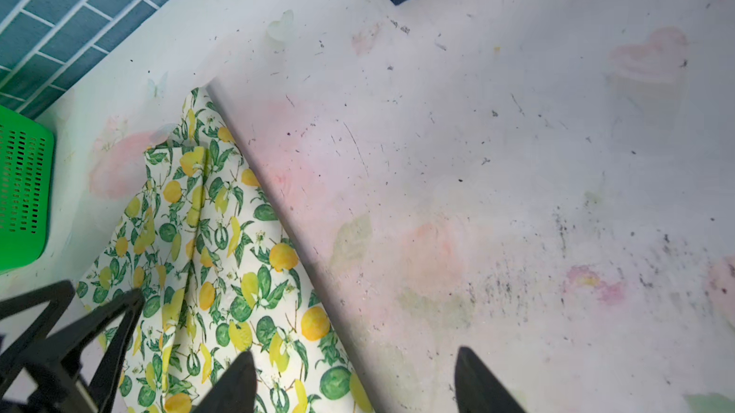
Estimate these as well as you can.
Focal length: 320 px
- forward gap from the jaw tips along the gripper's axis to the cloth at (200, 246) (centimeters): 18.7
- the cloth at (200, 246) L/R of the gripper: left
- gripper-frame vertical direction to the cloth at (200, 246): down
